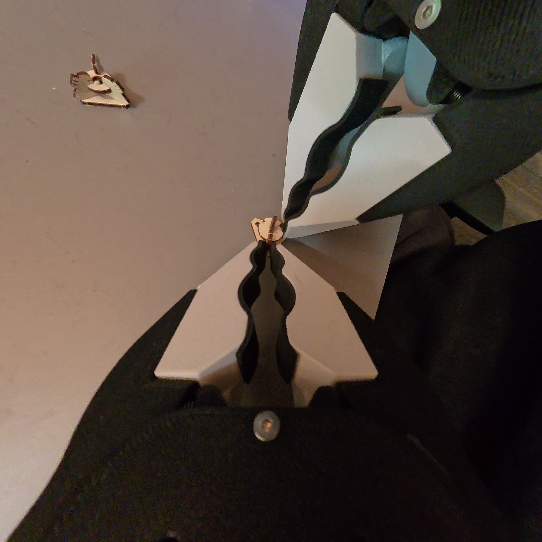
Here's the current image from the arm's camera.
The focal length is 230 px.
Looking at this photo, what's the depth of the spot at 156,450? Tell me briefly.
About 0.046 m.
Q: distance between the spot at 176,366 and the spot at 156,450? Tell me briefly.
Around 0.022 m, point to point.
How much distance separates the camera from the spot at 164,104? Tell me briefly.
Somewhere near 0.174 m.
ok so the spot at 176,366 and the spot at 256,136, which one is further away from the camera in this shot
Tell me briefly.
The spot at 256,136, it's more distant.
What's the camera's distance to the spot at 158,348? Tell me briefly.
I'd estimate 0.071 m.
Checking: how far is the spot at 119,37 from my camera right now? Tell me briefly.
It's roughly 0.179 m from the lens.
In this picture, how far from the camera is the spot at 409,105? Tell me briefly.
The spot at 409,105 sits about 0.250 m away.
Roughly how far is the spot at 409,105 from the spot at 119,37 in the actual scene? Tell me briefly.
About 0.280 m.
